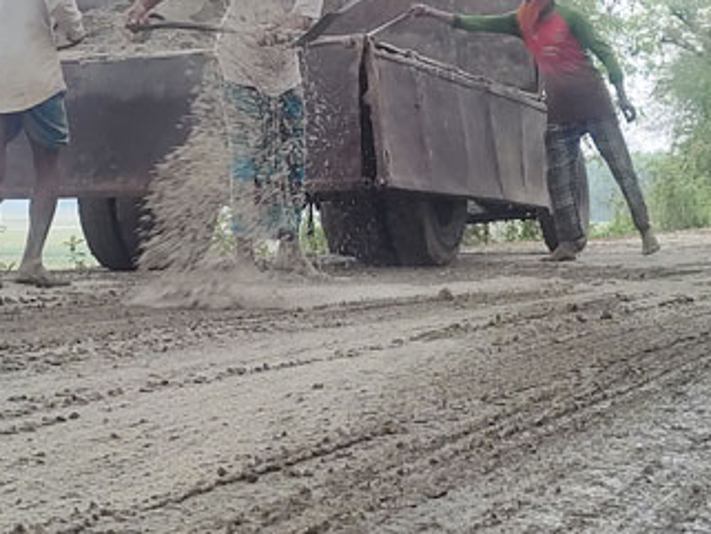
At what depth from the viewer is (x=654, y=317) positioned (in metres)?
6.01

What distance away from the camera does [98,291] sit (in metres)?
7.40

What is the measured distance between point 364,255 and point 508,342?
5140 millimetres

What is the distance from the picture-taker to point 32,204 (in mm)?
7916

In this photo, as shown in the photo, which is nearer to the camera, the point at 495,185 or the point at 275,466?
the point at 275,466

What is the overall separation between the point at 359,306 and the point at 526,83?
5.31 meters

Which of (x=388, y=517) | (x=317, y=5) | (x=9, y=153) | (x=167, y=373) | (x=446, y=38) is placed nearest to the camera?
(x=388, y=517)

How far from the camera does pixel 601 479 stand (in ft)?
10.0

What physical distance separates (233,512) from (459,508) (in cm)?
41

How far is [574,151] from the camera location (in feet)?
37.8

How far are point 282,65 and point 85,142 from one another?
1921mm

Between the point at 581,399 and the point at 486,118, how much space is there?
6521 mm

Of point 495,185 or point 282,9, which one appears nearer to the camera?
point 282,9

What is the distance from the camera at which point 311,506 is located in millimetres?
2714

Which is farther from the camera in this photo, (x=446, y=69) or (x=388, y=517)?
(x=446, y=69)

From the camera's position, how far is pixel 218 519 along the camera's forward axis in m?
2.60

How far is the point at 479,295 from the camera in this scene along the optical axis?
23.2 feet

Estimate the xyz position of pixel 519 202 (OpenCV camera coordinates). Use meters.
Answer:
(1.16, -0.46, 10.87)

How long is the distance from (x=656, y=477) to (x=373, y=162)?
19.3 feet

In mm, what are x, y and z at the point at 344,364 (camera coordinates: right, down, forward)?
(-36, 289, 4576)

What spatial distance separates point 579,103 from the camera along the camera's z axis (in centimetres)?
1109

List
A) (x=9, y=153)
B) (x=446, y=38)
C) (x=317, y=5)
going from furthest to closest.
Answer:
(x=446, y=38), (x=9, y=153), (x=317, y=5)

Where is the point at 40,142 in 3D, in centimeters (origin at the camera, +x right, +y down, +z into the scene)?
(-163, -64, 774)
